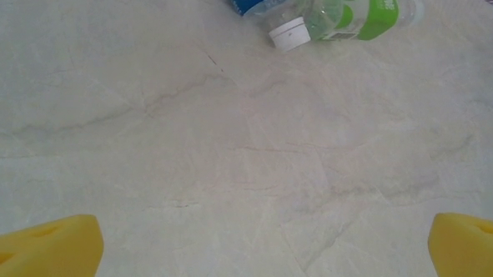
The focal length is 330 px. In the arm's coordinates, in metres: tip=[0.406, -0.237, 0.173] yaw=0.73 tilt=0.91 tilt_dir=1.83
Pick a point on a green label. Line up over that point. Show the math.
Green label: at (382, 15)
Spot straight below the gripper: (149, 225)
Gap right in the picture ≈ 0.174 m
Gap up in the picture ≈ 0.178 m
Picture right, in the arm's axes = (cos(yaw), sin(yaw)) = (cos(0.73), sin(0.73)) = (0.745, 0.667)
Picture up, in the arm's axes = (-sin(yaw), cos(yaw)) = (-0.667, 0.745)
Move = gap right × picture right + gap up × picture up = 0.174 × (0.745, 0.667) + 0.178 × (-0.667, 0.745) = (0.011, 0.249) m
New position = tip + move = (0.406, -0.237) + (0.011, 0.249) = (0.417, 0.012) m
Distance to move = √(0.011² + 0.249²) = 0.249 m
Lined up already (within 0.02 m)? 0.249 ≥ 0.02, so no
